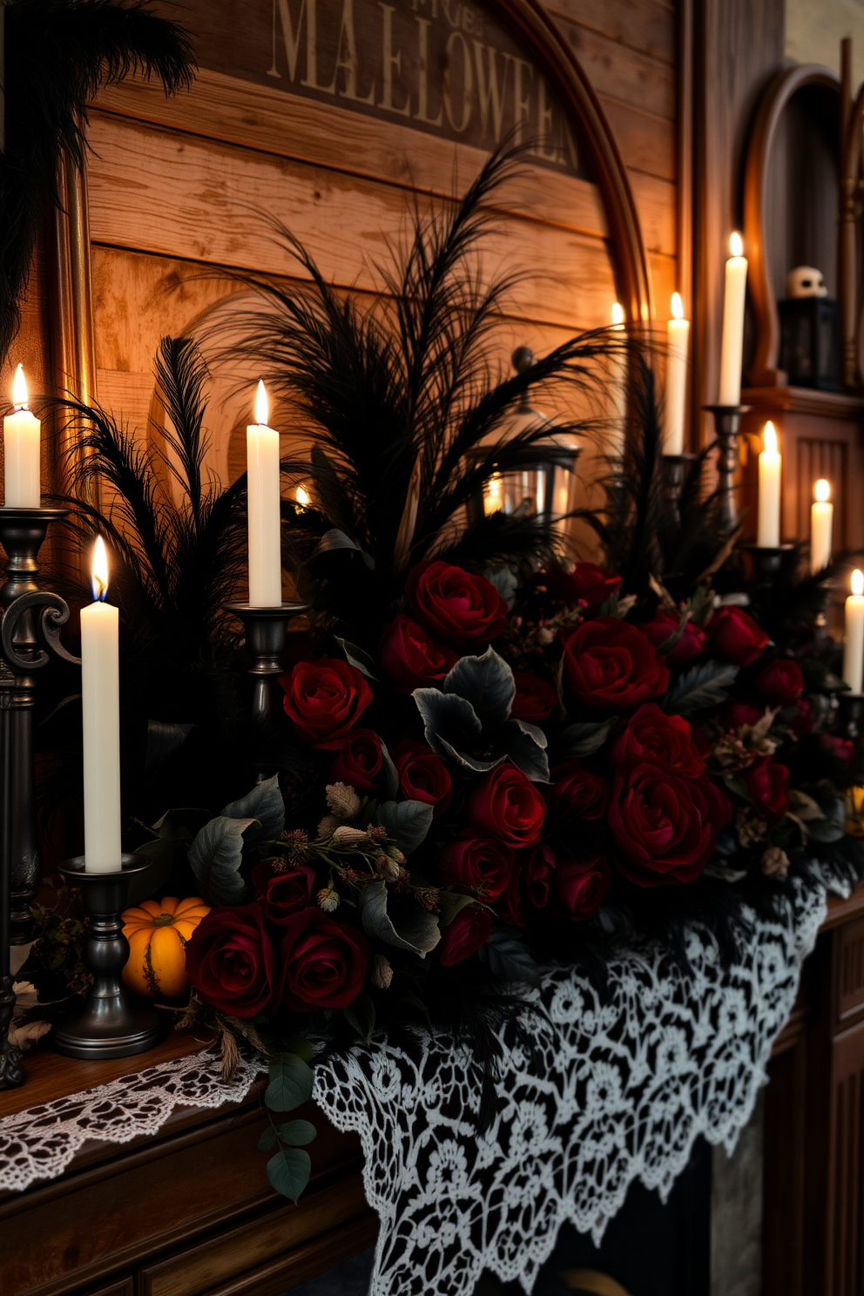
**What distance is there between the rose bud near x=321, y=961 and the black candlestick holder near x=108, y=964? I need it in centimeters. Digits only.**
14.8

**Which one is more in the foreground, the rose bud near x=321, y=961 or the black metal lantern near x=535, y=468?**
rose bud

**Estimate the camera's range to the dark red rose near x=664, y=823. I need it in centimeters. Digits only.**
128.2

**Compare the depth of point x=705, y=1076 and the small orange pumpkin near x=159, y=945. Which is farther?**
point x=705, y=1076

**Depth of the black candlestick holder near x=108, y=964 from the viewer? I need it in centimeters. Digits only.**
112.6

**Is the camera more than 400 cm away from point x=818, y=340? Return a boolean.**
false

